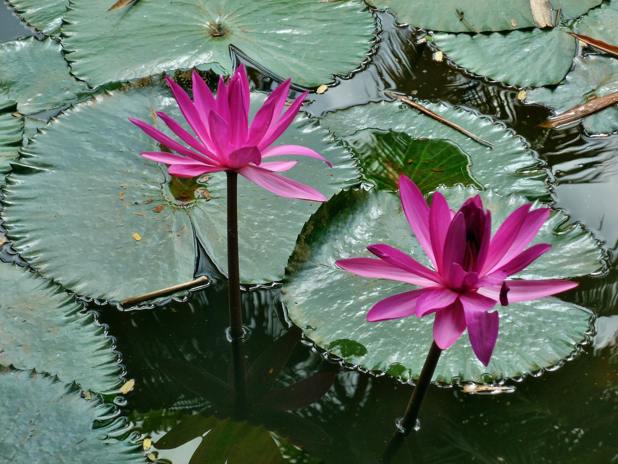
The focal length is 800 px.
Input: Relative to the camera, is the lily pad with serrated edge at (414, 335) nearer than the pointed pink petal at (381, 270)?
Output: No
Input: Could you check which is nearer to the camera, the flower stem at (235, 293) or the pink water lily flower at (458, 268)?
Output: The pink water lily flower
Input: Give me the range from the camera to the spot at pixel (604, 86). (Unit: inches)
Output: About 37.9 in
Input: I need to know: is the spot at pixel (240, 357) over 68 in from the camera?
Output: No
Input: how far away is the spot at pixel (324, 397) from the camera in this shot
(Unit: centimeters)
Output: About 69.1 cm
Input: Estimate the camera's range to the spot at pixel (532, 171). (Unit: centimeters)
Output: About 85.0 cm
